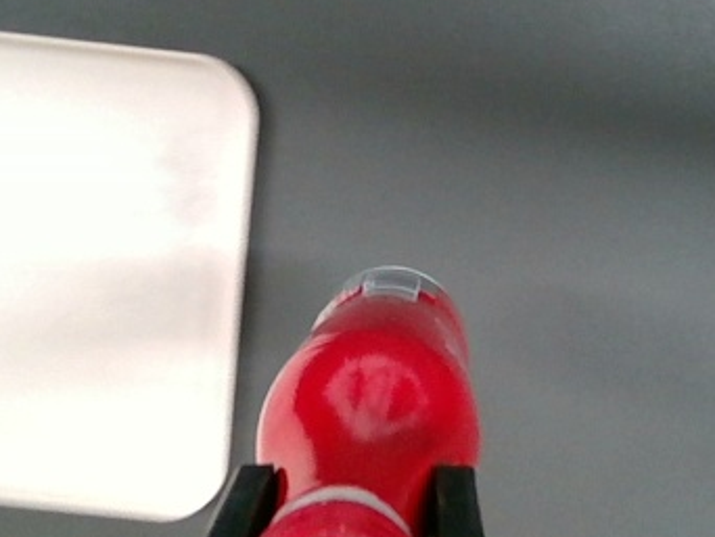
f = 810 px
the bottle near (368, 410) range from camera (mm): 151
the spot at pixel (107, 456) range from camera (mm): 485
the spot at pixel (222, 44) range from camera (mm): 443
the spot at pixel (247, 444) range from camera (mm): 482
